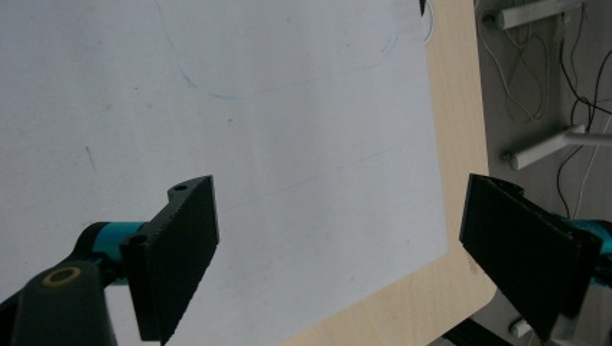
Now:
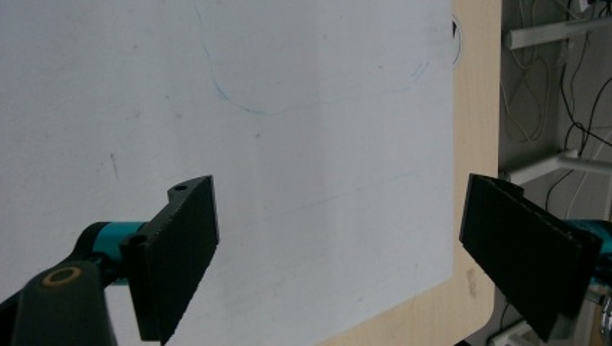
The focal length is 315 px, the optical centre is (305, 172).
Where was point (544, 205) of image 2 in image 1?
[556, 184]
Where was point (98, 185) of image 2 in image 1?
[77, 177]
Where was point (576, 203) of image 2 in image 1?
[589, 180]
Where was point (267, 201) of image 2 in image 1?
[246, 184]
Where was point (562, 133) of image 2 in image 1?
[566, 109]
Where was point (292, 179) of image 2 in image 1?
[269, 161]
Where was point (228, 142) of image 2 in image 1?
[201, 128]
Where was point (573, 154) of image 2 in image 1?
[580, 130]
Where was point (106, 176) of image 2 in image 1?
[83, 169]
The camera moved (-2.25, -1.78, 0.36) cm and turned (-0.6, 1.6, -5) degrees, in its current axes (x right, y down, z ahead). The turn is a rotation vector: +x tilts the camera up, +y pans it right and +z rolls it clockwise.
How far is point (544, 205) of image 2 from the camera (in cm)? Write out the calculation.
Same point in image 1: (556, 184)
Lens distortion: small
Corrected for the turn = (556, 184) rotated by (0.6, -1.6, 5) degrees = (540, 201)
Shift in x = 540 - 544 = -4 px, too small to triangulate
Depth: about 156.7 cm
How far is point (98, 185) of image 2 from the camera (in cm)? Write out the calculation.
Same point in image 1: (77, 177)
Lens distortion: small
Corrected for the turn = (77, 177) rotated by (0.6, -1.6, 5) degrees = (64, 153)
Shift in x = 64 - 98 = -34 px
Pixels from centre = 64 - 305 = -241 px
Depth = (focal length * move right - pixels from centre * move ahead) / shift = (315 * (-2.25) - (-241) * 0.36) / (-34) = (-708.75 - (-86.76)) / (-34) = -621.99 / (-34) = 18.3 cm
